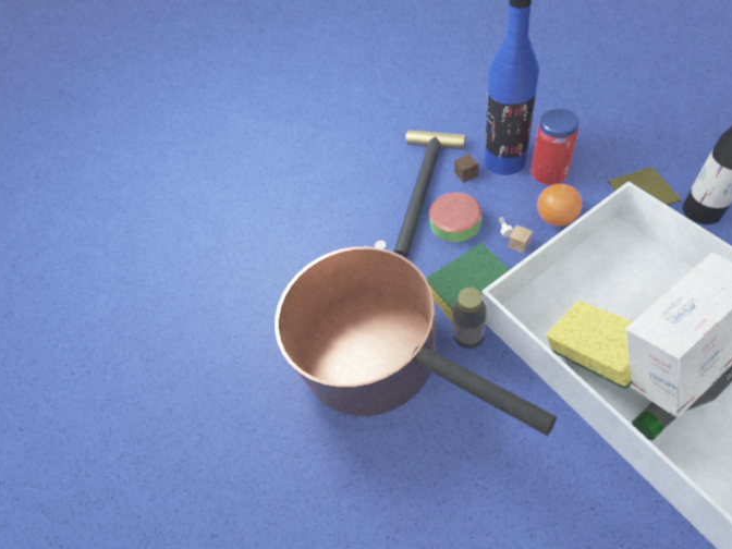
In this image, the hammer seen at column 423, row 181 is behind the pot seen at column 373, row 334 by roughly 5.2 in.
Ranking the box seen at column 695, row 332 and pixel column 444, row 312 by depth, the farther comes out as pixel column 444, row 312.
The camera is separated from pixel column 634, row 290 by 26.7 in.
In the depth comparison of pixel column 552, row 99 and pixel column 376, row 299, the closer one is pixel column 376, row 299.
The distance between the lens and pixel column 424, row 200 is 32.7 in.
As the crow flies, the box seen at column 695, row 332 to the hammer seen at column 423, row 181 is 19.6 in.
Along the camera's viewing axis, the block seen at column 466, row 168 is 32.8 in out.
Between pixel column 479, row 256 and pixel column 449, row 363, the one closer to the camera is pixel column 449, row 363.
